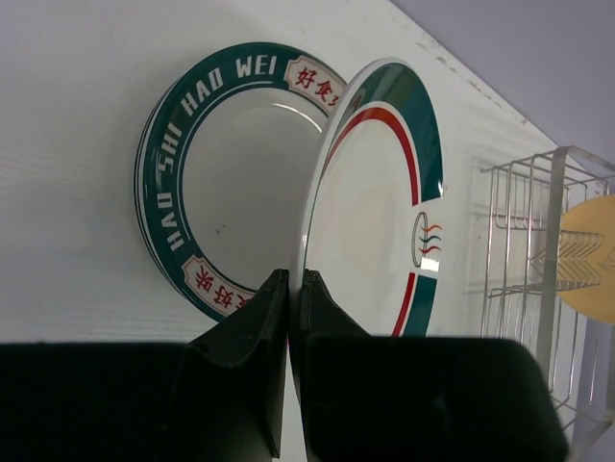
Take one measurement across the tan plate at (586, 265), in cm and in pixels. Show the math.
Real size ~ 17.9 cm
Edge pixels: (586, 201), (586, 315)
Size in pixels = 315 - 201 = 114 px
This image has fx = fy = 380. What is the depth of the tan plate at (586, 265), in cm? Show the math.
Distance = focal length * real size / size in pixels = 380 * 17.9 / 114 = 59.7 cm
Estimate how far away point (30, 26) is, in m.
0.20
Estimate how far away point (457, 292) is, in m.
0.49
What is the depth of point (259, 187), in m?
0.29
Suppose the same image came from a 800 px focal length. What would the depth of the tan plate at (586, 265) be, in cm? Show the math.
Distance = focal length * real size / size in pixels = 800 * 17.9 / 114 = 125.6 cm
